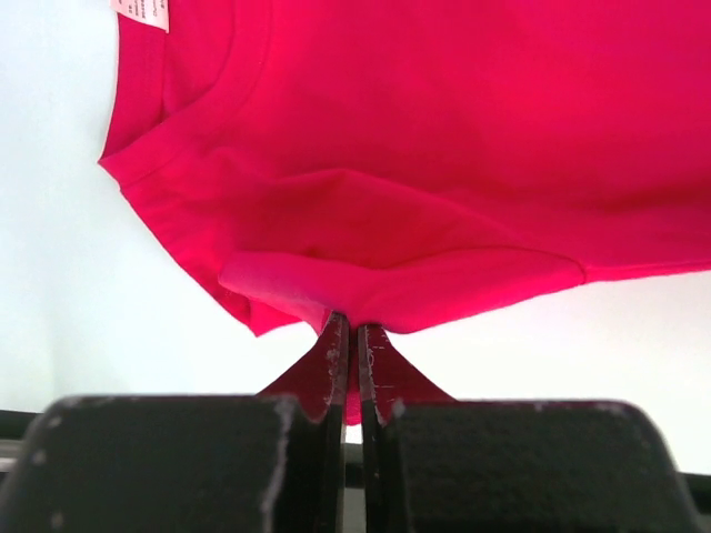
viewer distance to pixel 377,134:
10.2 inches
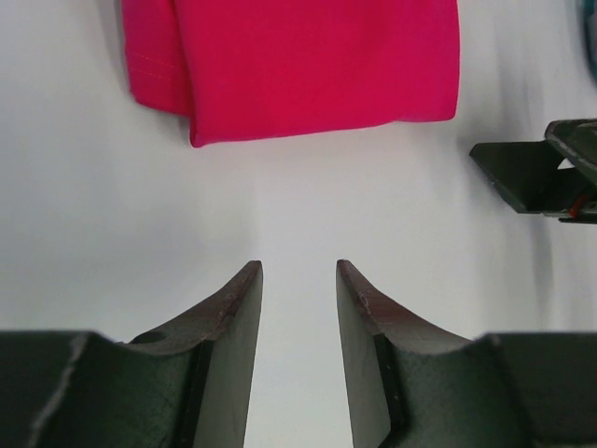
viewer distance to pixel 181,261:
7.7 inches
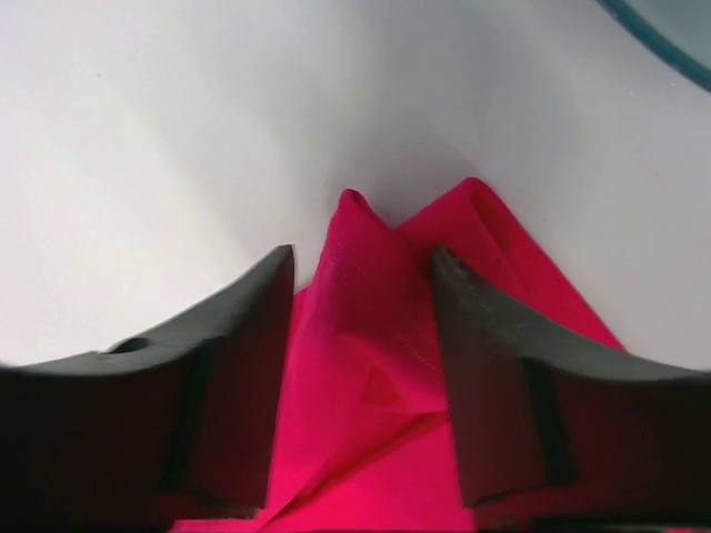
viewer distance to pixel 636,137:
5.3 inches
